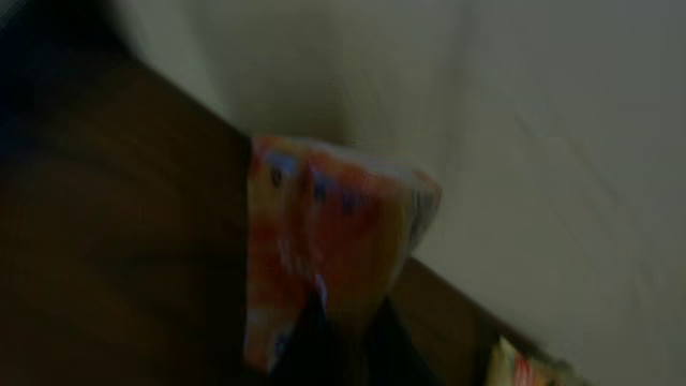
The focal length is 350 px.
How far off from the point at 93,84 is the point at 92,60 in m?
0.014

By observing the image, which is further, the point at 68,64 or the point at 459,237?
the point at 459,237

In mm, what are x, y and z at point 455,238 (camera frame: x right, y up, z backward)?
(86, -35, -260)

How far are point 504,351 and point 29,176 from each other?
399mm

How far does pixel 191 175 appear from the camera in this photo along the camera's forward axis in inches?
8.03

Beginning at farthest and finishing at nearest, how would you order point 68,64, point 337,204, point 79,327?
point 68,64 → point 79,327 → point 337,204

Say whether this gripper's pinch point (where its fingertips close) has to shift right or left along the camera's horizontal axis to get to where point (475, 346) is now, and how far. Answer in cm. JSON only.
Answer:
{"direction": "right", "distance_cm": 13.1}

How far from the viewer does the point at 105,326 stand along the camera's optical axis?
16.0 centimetres

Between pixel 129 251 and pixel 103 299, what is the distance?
0.080 feet

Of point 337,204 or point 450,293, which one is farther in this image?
point 450,293

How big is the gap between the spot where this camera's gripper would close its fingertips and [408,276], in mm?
216

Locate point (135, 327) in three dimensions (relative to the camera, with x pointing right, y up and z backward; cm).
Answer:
(-9.9, -6.6, -16.7)

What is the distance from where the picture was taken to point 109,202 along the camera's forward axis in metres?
0.174

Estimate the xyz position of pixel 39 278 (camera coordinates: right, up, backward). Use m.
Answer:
(-0.131, -0.038, -0.150)

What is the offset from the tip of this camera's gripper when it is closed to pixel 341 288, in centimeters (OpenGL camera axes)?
(0.1, 1.2, 1.4)

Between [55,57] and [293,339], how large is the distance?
0.197 metres

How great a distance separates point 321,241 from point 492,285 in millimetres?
254

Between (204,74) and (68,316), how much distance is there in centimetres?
14.0

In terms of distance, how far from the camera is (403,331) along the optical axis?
0.226 feet

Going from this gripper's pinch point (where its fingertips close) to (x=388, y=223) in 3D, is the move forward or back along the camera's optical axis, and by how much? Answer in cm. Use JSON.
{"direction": "back", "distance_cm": 1.7}

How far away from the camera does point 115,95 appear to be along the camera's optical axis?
0.189m

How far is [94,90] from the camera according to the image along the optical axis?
0.600ft

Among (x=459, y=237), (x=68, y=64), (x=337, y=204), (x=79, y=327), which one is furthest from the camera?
(x=459, y=237)

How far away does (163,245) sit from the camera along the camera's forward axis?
0.185 meters

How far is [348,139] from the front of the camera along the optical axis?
0.216 metres

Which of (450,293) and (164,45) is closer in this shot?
(164,45)

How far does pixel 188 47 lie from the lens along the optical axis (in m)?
0.191
